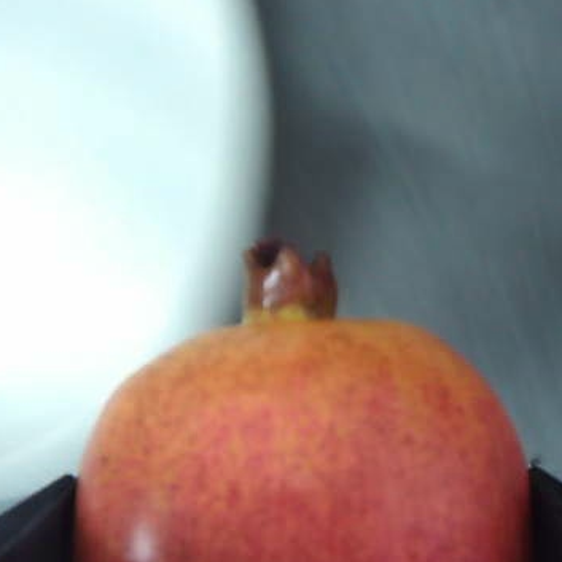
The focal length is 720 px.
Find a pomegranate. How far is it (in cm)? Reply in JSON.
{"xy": [303, 524], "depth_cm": 8.9}
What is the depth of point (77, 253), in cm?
20.5
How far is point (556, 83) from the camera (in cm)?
18.0
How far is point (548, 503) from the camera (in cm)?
11.2
